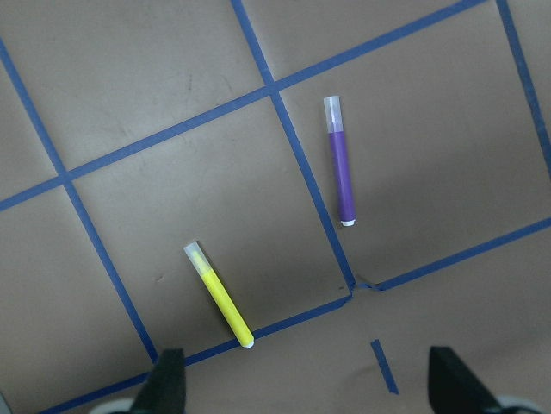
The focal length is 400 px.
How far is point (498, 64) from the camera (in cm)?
40.2
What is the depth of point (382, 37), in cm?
39.9
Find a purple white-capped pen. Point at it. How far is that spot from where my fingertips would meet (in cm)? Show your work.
Where the fingertips would meet: pixel (308, 351), depth ≈ 16.0 cm
Purple white-capped pen: pixel (347, 211), depth ≈ 41.8 cm
Forward = object depth − fingertip depth = 41.8 − 16.0 = 25.8 cm
Right of the fingertips ≈ 6.0 cm
Down from the fingertips ≈ -5.3 cm
Straight-line distance = √(forward² + right² + down²) = √(25.8² + 6.0² + (-5.3)²) = 27.0 cm
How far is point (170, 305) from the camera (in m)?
0.445
